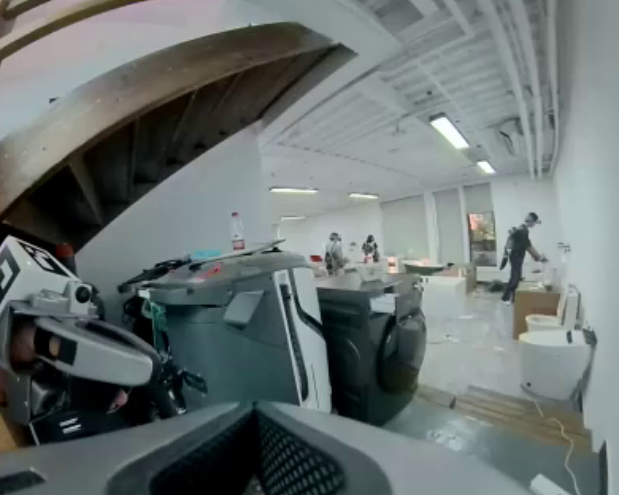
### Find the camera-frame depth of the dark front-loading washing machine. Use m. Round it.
1.1m.

